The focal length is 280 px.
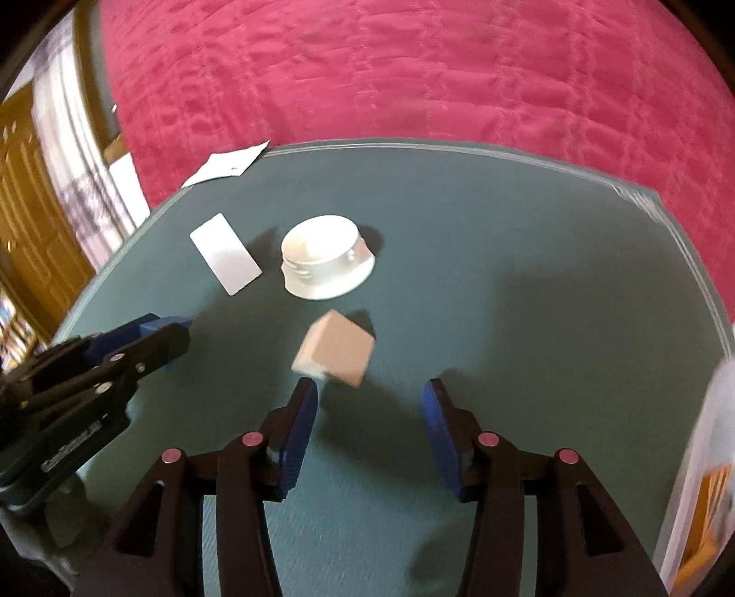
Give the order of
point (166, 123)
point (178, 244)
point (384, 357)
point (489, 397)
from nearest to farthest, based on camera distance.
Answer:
point (489, 397) → point (384, 357) → point (178, 244) → point (166, 123)

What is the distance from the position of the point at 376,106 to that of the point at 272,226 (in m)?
0.251

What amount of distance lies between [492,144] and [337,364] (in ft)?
1.181

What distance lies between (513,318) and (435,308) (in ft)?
0.154

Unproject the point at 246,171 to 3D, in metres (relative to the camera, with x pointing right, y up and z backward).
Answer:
(-0.181, 0.207, -0.356)

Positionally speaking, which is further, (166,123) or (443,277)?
(166,123)

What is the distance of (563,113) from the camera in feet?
0.770

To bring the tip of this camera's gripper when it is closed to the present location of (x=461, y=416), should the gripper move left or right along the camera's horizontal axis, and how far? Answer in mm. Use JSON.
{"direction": "right", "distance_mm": 31}

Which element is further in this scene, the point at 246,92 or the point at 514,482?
the point at 246,92

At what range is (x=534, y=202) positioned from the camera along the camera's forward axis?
21.9 cm

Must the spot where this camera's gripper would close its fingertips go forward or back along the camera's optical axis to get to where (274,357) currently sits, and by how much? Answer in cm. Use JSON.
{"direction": "forward", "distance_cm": 2.3}

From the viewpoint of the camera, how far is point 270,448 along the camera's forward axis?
7.2cm

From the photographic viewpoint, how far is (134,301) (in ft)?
0.687

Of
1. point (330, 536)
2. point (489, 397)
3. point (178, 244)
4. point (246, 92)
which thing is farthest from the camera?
point (246, 92)

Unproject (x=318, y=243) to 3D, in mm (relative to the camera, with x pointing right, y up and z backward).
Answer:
(-31, 42, -173)

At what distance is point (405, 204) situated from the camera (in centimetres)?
23.3

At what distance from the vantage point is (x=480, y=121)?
29.7 centimetres

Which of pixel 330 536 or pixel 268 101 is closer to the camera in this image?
pixel 330 536

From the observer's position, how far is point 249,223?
0.825 feet

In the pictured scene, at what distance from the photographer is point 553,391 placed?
117mm

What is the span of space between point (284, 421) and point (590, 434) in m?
0.141

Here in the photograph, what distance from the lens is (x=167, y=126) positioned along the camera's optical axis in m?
0.415

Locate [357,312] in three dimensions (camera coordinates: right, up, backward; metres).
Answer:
(-0.006, -0.001, -0.166)

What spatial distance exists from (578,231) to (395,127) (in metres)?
0.287

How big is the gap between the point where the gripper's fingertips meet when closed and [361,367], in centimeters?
1.4

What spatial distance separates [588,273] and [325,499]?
21.8 cm

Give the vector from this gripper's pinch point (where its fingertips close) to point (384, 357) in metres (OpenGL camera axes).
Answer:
(0.007, 0.012, -0.015)
